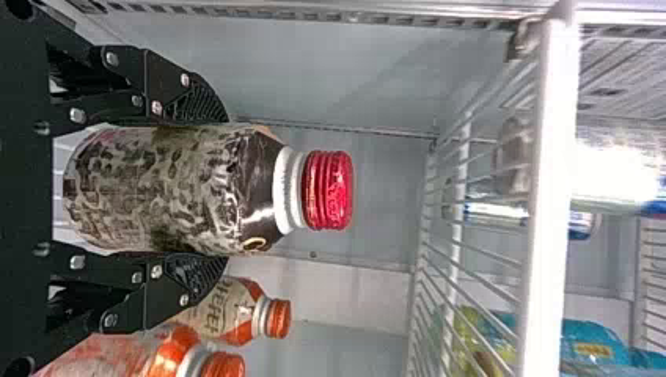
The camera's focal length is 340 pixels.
Operator: What is the range offset of point (404, 274) behind point (550, 250)?
Robot: By about 0.335 m.
Operator: I want to know how far the red-capped bottle at (173, 189) is from the camera.
Robot: Its depth is about 0.137 m.
Operator: Range to point (252, 344)?
Robot: 0.495 m.
Operator: what depth is point (340, 18) at
Robot: Point (340, 18) sits about 0.204 m away.
Operator: camera to point (58, 60) longer than camera to point (426, 225)? Reply YES or NO.
Robot: NO
Operator: distance camera point (618, 319)
Robot: It's roughly 0.436 m from the lens.
Operator: Could you tell me how far apart point (404, 274) and the red-capped bottle at (173, 189) really are?
Robot: Roughly 0.388 m in a straight line.
